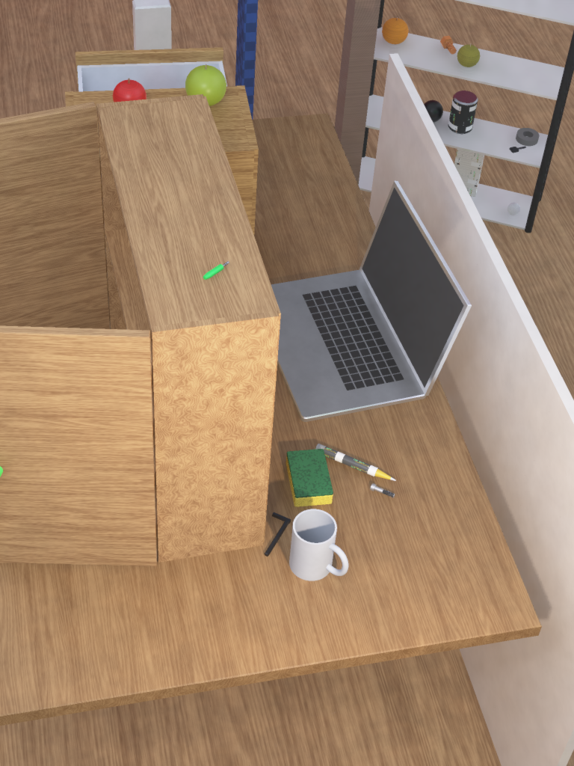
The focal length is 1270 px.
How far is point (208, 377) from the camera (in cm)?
174.9
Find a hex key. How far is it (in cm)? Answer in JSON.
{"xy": [279, 533], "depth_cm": 207.5}
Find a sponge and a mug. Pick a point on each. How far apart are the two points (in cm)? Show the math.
Sponge: at (309, 477), depth ≈ 213.1 cm
Mug: at (315, 555), depth ≈ 197.4 cm
Offset across the image ≈ 10.9 cm
Depth offset = 213.1 − 197.4 = 15.7 cm
Total distance = √(offset across the image² + depth offset²) = √(10.9² + 15.7²) = 19.1 cm
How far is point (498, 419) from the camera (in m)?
2.447
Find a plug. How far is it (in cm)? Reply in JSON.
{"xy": [214, 271], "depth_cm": 174.1}
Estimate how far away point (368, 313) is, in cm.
244.2
